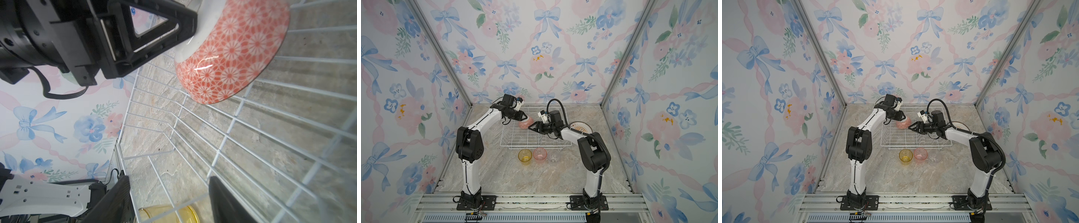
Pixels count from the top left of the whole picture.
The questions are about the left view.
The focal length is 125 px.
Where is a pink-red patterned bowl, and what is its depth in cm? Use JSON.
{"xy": [232, 57], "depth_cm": 9.5}
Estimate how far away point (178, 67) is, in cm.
12.9
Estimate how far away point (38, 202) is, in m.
0.29
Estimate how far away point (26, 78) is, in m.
0.44
